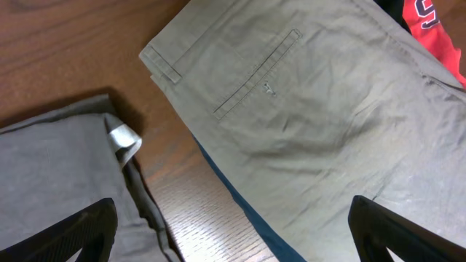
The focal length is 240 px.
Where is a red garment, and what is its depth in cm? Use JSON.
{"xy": [419, 15], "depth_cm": 31.8}
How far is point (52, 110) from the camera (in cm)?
27.4
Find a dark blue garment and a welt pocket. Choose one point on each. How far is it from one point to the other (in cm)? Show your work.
Dark blue garment: at (282, 247), depth ≈ 30.8 cm
Welt pocket: at (292, 37), depth ≈ 27.1 cm
Gap across the image ≈ 26.1 cm
Depth gap = 30.8 − 27.1 = 3.7 cm
Distance = √(gap across the image² + depth gap²) = √(26.1² + 3.7²) = 26.4 cm
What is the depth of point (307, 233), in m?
0.302
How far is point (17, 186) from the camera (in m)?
0.274
